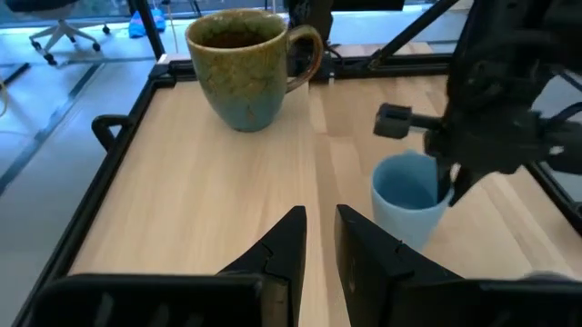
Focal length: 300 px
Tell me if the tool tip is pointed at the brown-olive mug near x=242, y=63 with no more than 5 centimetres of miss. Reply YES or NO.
NO
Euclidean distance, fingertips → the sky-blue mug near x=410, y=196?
30.4 centimetres
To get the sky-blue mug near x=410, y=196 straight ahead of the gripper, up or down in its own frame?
down
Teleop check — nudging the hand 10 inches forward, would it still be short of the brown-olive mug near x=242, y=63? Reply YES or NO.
NO
